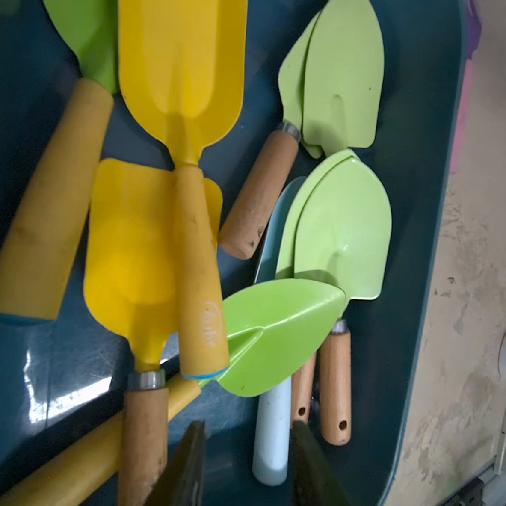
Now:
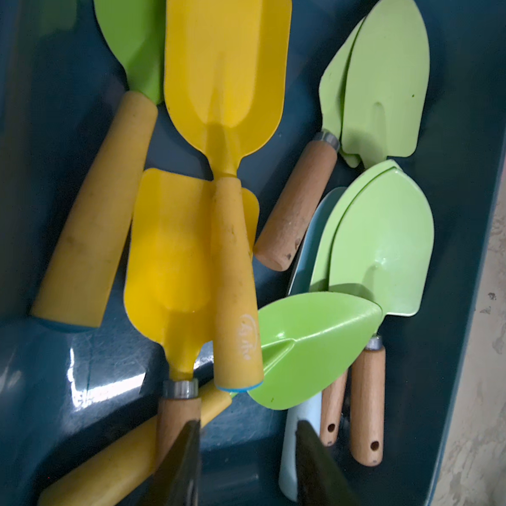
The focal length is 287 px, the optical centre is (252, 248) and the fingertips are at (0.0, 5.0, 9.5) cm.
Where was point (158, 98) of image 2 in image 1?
[113, 87]
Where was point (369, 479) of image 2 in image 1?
[339, 458]
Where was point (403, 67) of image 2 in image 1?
[359, 61]
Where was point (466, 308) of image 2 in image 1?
[422, 290]
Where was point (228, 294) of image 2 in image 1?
[191, 282]
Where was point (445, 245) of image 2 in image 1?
[402, 231]
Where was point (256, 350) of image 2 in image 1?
[221, 337]
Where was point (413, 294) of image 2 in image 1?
[375, 278]
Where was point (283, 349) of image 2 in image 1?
[252, 337]
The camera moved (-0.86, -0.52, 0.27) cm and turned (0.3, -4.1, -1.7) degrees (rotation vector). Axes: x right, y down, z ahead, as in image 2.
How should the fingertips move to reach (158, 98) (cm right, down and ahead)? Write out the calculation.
Match in image 1: (113, 87)
Lens distortion: small
Corrected for the turn = (113, 87) rotated by (-0.3, 4.1, 1.7) degrees = (142, 90)
Parallax in x = 142 - 158 = -16 px
Pixels from centre = 142 - 252 = -110 px
Depth = (focal length × move right - pixels from centre × move ahead) / parallax = (287 × (-0.86) - (-110) × 0.27) / (-16) = (-246.82 - (-29.7)) / (-16) = -217.12 / (-16) = 13.6 cm
Right of the camera ≈ -4.5 cm
Down from the camera ≈ -6.7 cm
From the fingertips = (right, down, depth) - fingertips = (-4.5, -6.7, 13.6) - (0.0, 5.0, 9.5) = (-4.5, -11.7, 4.1) cm
Is that point where the fingertips would close? no
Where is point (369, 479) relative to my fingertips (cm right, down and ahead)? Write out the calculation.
Match in image 1: (339, 458)
Lens distortion: small
Corrected for the turn = (339, 458) rotated by (-0.3, 4.1, 1.7) degrees = (356, 468)
Parallax in x = 356 - 369 = -13 px
Pixels from centre = 356 - 252 = 104 px
Depth = (focal length × move right - pixels from centre × move ahead) / parallax = (287 × (-0.86) - 104 × 0.27) / (-13) = (-246.82 - 28.08) / (-13) = -274.9 / (-13) = 21.1 cm
Right of the camera ≈ 8.7 cm
Down from the camera ≈ 15.9 cm
From the fingertips = (right, down, depth) - fingertips = (8.7, 15.9, 21.1) - (0.0, 5.0, 9.5) = (8.7, 10.9, 11.6) cm
Is that point where the fingertips would close? no
